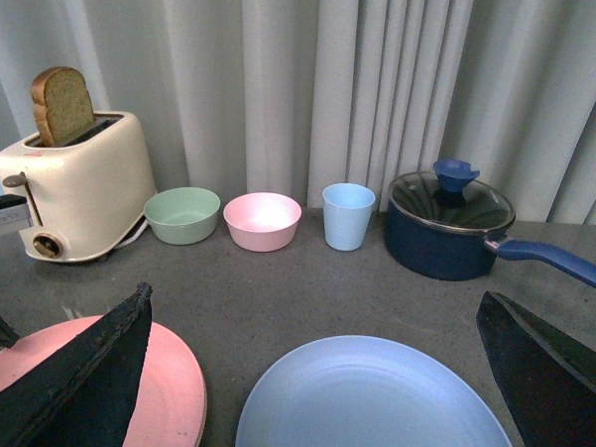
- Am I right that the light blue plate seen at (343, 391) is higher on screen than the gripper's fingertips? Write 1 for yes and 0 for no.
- 0.
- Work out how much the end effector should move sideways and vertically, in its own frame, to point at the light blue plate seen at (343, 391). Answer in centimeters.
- Move 5.3 cm to the right and 26.7 cm down.
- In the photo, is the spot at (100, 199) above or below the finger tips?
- In the photo, the spot at (100, 199) is above the finger tips.
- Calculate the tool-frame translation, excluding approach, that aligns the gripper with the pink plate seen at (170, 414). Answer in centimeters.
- Aligning the claw with the pink plate seen at (170, 414) in the end effector's frame takes 10.5 cm to the left and 25.8 cm down.
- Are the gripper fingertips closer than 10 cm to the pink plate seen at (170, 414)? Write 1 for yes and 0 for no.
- 0
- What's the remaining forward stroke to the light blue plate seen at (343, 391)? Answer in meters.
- 0.165 m more.
